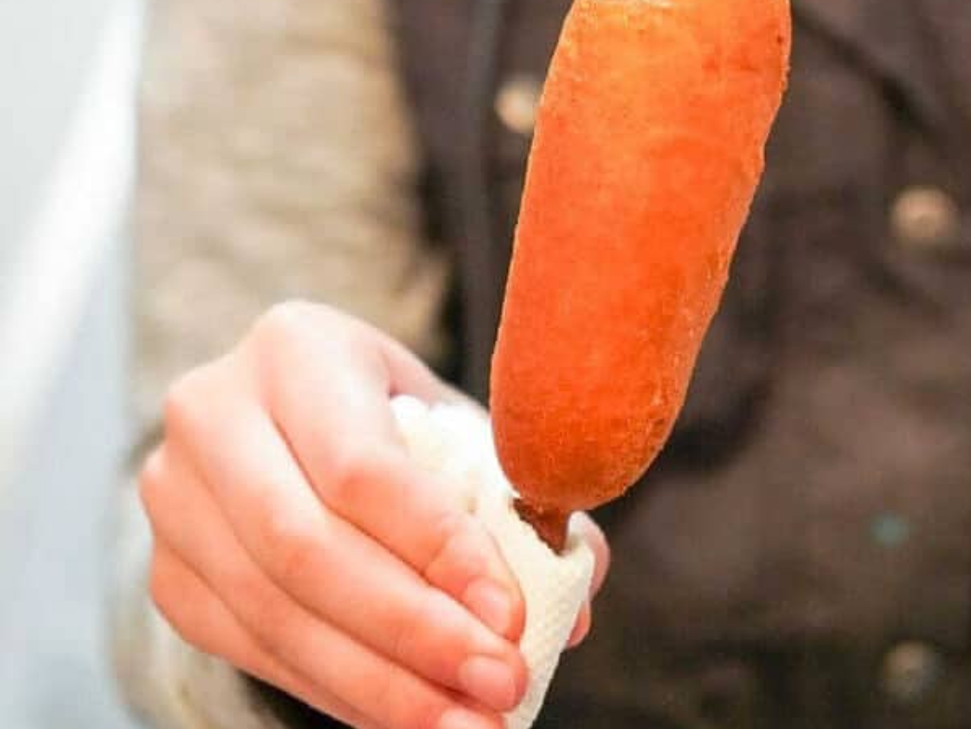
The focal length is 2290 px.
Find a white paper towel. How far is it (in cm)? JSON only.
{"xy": [515, 539], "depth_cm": 48.5}
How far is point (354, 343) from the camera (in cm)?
54.3
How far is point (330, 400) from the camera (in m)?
0.52
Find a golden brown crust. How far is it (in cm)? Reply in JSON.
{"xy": [637, 192], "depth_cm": 43.6}
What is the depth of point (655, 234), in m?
0.44
